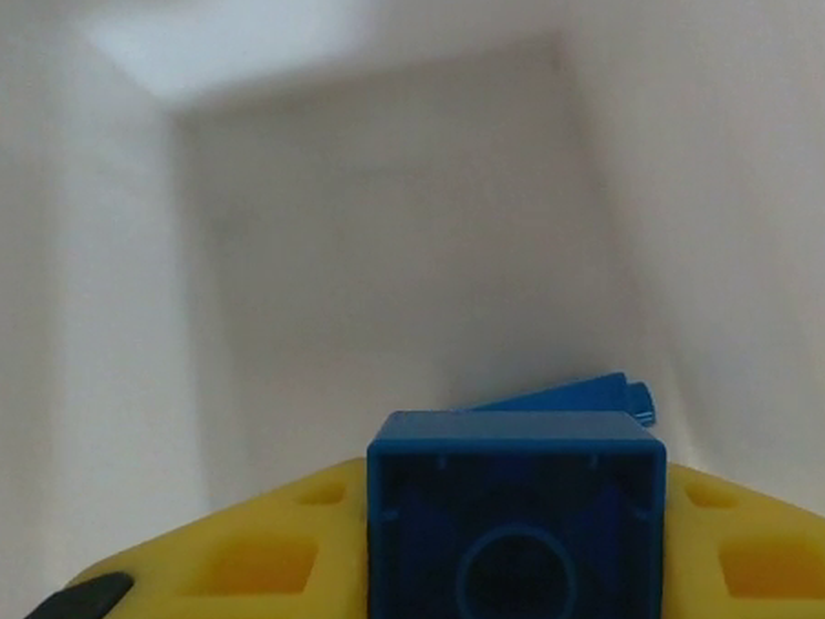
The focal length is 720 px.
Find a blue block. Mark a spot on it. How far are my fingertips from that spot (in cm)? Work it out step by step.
Where the fingertips would meet: at (514, 501), depth: about 9.4 cm
Blue block: at (513, 521), depth: about 7.3 cm
Ahead = object depth - fingertip depth = 7.3 - 9.4 = -2.1 cm
Right of the fingertips: about 0.0 cm
Down from the fingertips: about -0.6 cm
Straight-line distance = sqrt(ahead^2 + right^2 + down^2) = sqrt((-2.1)^2 + 0.0^2 + (-0.6)^2) = 2.2 cm
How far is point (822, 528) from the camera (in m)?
0.072
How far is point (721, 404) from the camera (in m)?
0.140
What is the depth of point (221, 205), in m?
0.173
